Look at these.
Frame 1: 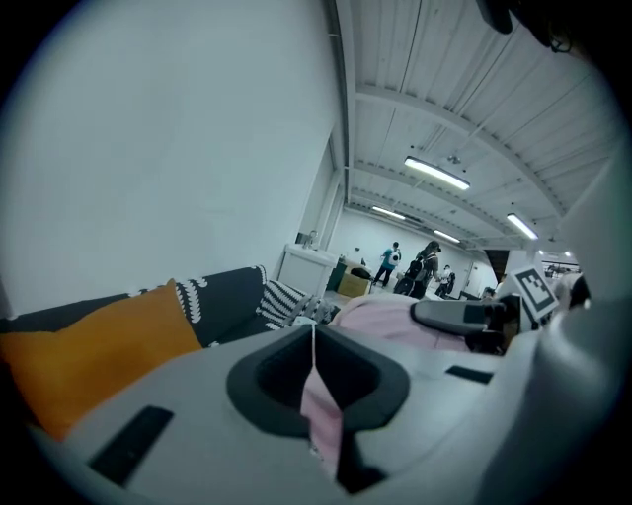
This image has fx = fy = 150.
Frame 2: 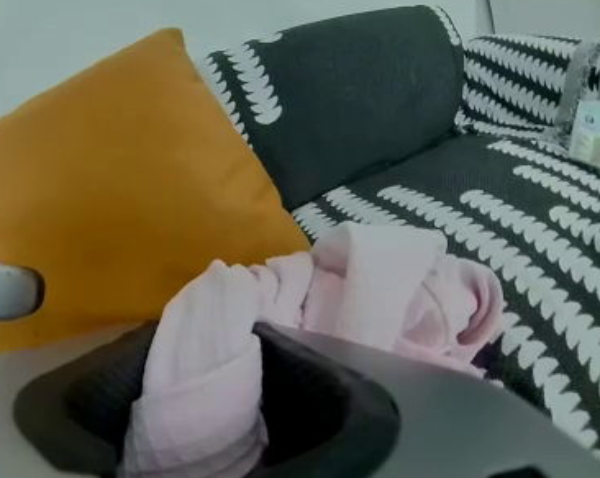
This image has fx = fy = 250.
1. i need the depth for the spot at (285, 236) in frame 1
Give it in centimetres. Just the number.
129
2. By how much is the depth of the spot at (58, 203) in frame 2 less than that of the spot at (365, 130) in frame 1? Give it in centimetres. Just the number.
172
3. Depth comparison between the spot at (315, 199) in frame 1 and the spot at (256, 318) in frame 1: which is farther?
spot at (315, 199) in frame 1
